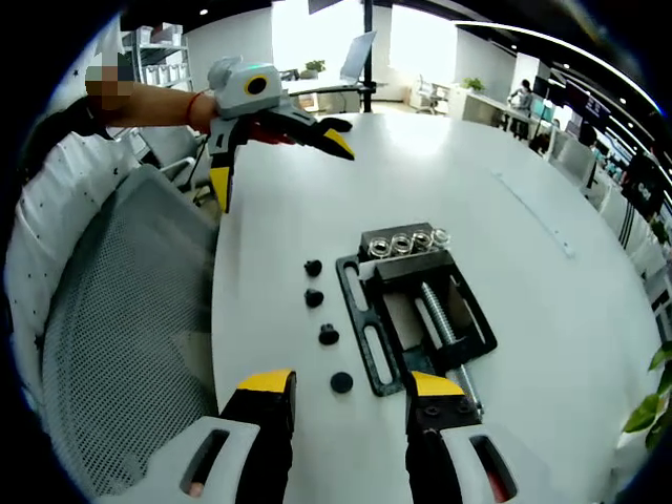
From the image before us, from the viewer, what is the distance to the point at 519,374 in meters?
0.167

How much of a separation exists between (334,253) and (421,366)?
15.8 cm

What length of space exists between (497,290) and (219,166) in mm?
357

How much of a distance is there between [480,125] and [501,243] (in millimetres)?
853

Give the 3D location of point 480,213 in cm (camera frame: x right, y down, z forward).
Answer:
(22.4, -9.2, 31.8)

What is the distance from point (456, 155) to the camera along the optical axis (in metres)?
0.455

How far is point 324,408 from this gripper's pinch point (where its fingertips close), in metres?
0.072

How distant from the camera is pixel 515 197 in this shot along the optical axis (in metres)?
0.363

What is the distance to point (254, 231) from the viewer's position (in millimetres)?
284

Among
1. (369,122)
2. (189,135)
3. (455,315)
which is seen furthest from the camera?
(189,135)

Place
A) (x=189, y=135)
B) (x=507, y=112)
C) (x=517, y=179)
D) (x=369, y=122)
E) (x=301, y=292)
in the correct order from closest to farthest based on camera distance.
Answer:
(x=301, y=292) < (x=517, y=179) < (x=369, y=122) < (x=189, y=135) < (x=507, y=112)

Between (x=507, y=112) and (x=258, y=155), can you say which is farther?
(x=507, y=112)

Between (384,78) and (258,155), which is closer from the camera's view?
(258,155)

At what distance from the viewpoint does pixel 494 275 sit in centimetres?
24.4

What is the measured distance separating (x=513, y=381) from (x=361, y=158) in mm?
449

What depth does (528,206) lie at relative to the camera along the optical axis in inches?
13.81

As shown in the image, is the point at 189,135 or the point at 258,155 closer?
the point at 258,155

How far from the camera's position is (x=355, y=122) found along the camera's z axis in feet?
1.876

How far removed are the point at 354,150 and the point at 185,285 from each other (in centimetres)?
40.9

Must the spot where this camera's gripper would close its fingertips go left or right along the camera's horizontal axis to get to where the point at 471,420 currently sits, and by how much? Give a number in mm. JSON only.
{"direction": "right", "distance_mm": 42}

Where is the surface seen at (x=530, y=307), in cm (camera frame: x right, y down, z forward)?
(24.1, 5.1, 21.5)

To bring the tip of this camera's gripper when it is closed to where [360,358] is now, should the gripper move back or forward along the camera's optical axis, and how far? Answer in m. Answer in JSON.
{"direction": "forward", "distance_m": 0.064}

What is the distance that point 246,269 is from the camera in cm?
24.7

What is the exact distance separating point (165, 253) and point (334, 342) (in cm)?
22.6

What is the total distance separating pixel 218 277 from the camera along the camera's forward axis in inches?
9.36

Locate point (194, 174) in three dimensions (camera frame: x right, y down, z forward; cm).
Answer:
(-93.8, -58.0, 105.6)

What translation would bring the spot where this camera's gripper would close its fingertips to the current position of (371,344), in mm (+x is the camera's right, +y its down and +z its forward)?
(19, 8, 69)
